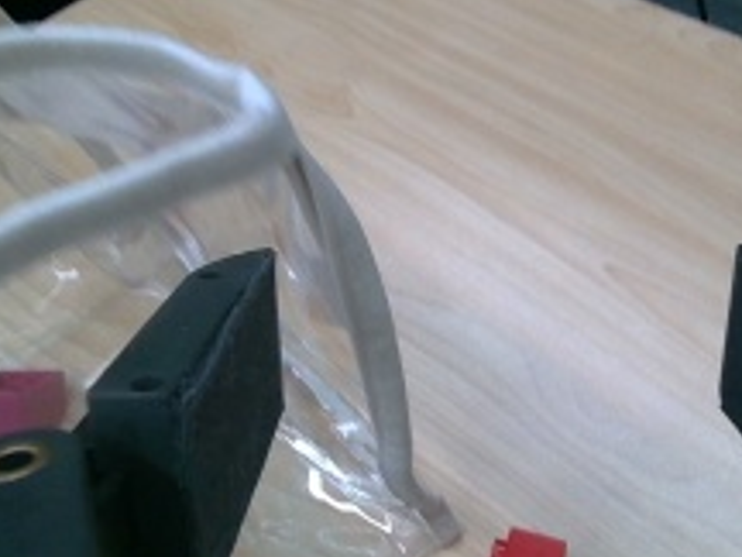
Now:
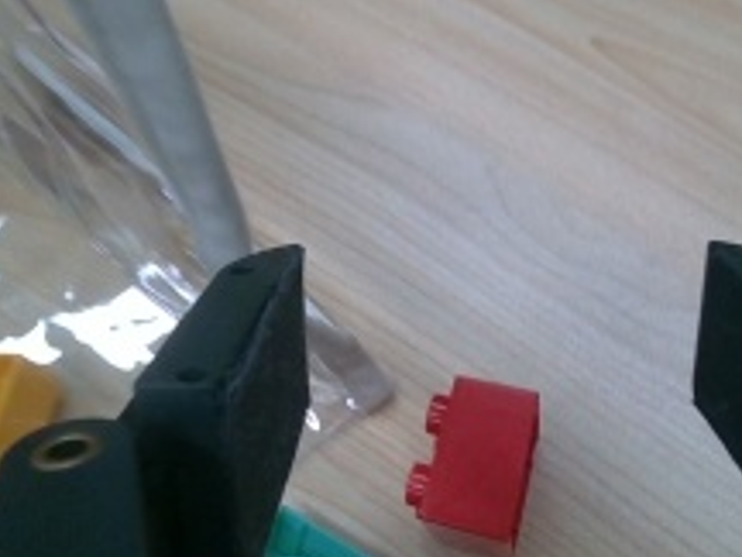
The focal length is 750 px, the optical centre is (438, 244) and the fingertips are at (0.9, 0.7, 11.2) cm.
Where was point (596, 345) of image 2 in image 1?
[605, 504]
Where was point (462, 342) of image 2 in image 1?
[510, 496]
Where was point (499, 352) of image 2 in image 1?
[536, 506]
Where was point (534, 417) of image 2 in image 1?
out of view
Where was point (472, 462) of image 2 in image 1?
out of view
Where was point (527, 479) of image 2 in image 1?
out of view
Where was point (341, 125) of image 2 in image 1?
[419, 323]
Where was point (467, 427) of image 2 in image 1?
out of view
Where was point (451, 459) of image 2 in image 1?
out of view
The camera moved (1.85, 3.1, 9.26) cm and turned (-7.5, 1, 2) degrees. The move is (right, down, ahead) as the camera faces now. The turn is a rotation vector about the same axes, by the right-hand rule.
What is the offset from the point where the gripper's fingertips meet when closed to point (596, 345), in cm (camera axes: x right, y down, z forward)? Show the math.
Match in image 1: (605, 504)
Lens distortion: small
Without the rotation = (605, 504) rotated by (7.5, -1, -2) degrees = (593, 392)
Parallax in y = 392 − 345 = 47 px
Pixels from centre = 392 − 244 = 148 px
Depth = (focal length × move down − pixels from centre × move ahead) / parallax = (750 × 3.1 − 148 × 9.26) / 47 = (2325 − 1370.48) / 47 = 954.52 / 47 = 20.3 cm
Right of the camera = (x − centre x) × depth / focal length = (596 − 438) × 20.3 / 750 = 4.3 cm
Down from the camera = (y − centre y) × depth / focal length = (345 − 244) × 20.3 / 750 = 2.7 cm
Offset = (right, down, depth) − fingertips = (4.3, 2.7, 20.3) − (0.9, 0.7, 11.2) = (3.4, 2.0, 9.1) cm
Between the fingers? no
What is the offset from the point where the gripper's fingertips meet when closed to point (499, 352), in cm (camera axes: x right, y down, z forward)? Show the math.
Match in image 1: (536, 506)
Lens distortion: small
Without the rotation = (536, 506) rotated by (7.5, -1, -2) degrees = (527, 396)
Parallax in y = 396 − 352 = 44 px
Pixels from centre = 396 − 244 = 152 px
Depth = (focal length × move down − pixels from centre × move ahead) / parallax = (750 × 3.1 − 152 × 9.26) / 44 = (2325 − 1407.52) / 44 = 917.48 / 44 = 20.9 cm
Right of the camera = (x − centre x) × depth / focal length = (499 − 438) × 20.9 / 750 = 1.7 cm
Down from the camera = (y − centre y) × depth / focal length = (352 − 244) × 20.9 / 750 = 3.0 cm
Offset = (right, down, depth) − fingertips = (1.7, 3.0, 20.9) − (0.9, 0.7, 11.2) = (0.8, 2.3, 9.7) cm
Between the fingers? no
